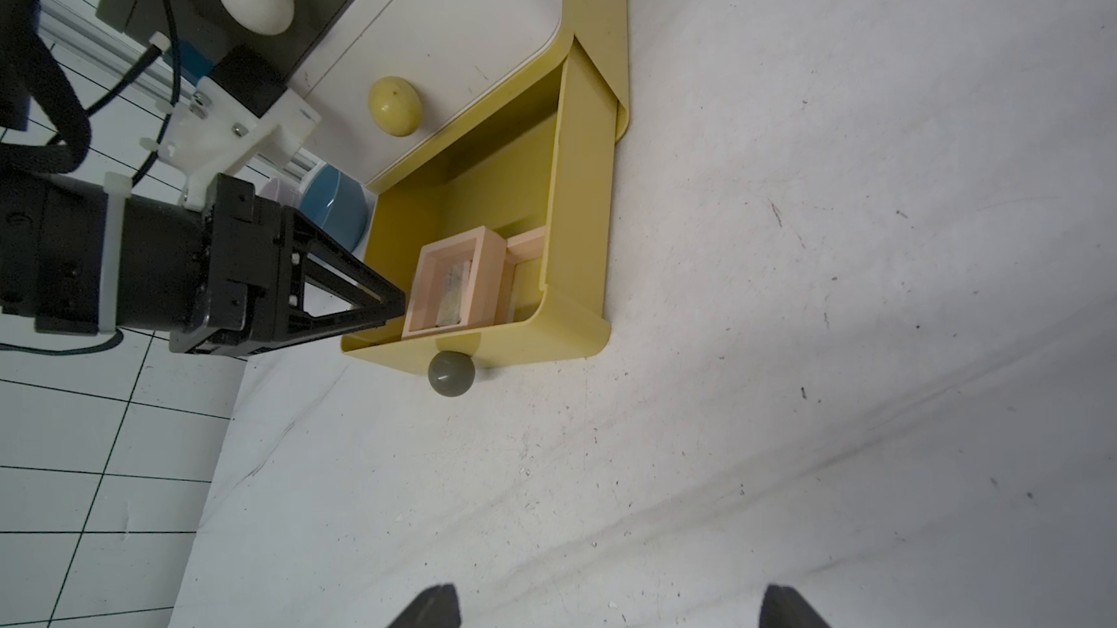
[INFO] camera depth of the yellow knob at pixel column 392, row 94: 245 millimeters
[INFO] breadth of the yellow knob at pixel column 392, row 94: 28 millimeters
